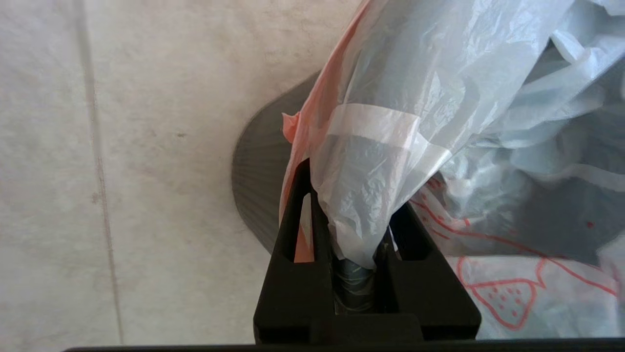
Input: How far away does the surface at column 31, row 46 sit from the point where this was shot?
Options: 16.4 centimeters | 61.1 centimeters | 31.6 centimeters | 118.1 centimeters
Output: 31.6 centimeters
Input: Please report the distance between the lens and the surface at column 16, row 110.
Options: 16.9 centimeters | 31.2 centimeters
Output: 31.2 centimeters
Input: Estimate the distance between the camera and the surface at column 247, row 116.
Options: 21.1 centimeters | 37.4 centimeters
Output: 37.4 centimeters
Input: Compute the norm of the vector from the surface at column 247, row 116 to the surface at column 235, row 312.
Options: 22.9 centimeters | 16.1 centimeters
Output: 22.9 centimeters
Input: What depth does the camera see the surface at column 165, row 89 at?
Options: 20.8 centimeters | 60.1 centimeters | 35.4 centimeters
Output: 35.4 centimeters
